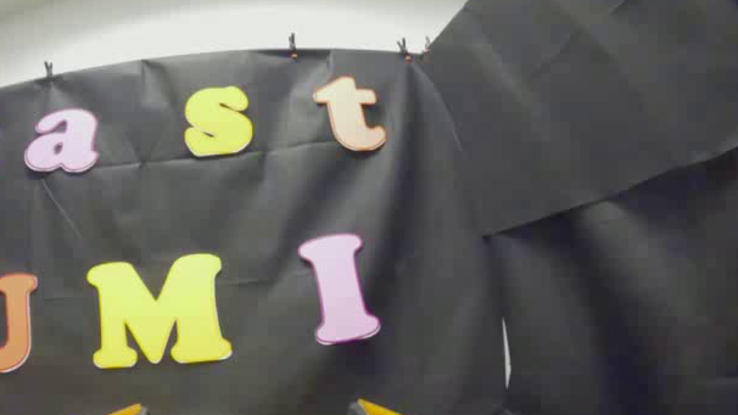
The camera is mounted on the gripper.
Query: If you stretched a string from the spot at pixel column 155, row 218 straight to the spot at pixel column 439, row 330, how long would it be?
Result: About 83.8 centimetres
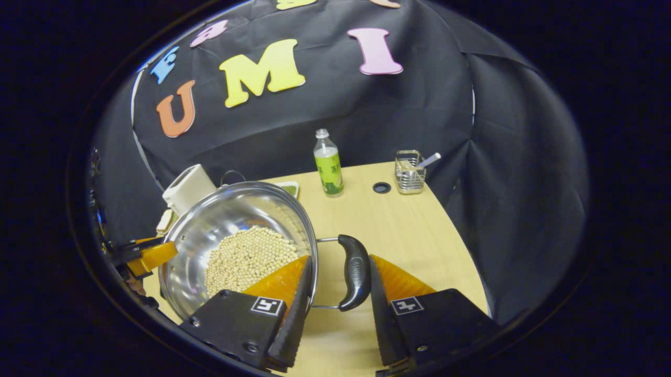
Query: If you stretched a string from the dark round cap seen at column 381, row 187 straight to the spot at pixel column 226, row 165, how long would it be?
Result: About 71.0 centimetres
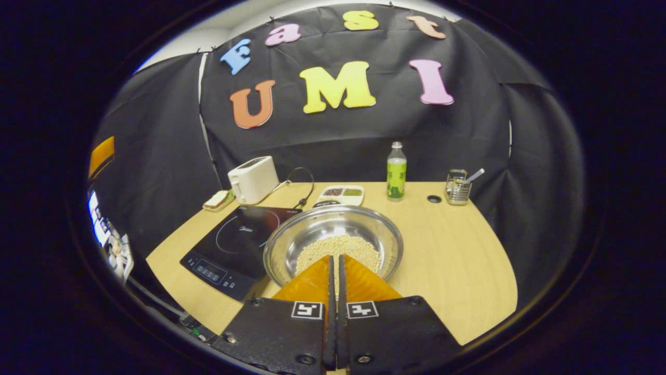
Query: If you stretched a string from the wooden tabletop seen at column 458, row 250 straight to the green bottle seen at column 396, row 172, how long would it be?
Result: About 32.2 centimetres
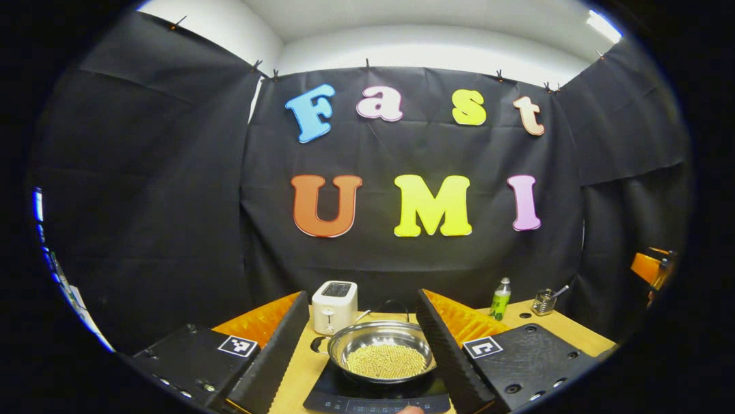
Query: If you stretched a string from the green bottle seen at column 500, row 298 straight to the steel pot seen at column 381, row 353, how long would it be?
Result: About 44.2 centimetres
